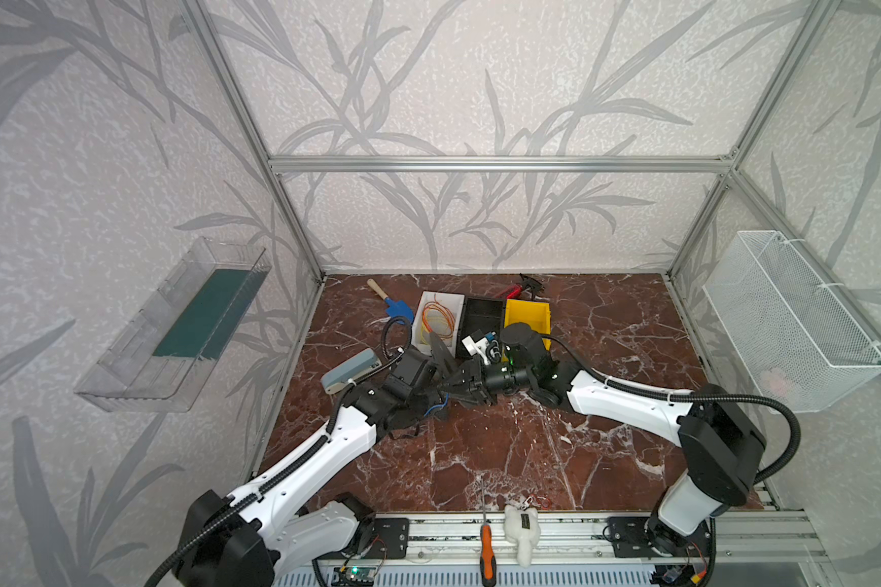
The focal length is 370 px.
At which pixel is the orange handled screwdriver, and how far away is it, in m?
(488, 566), 0.699 m
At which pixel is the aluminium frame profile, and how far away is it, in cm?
(685, 165), 96.2 cm
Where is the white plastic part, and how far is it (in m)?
(521, 526), 0.735 m
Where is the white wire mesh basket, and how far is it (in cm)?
(805, 345), 63.3 cm
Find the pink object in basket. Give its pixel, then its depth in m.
(774, 379), 0.745 m
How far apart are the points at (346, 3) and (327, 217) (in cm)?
53.9
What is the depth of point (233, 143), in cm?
85.8
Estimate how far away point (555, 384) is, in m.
0.619
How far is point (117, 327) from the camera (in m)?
0.592
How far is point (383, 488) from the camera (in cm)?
81.7
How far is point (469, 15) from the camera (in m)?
0.747
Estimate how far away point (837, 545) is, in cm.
71.7
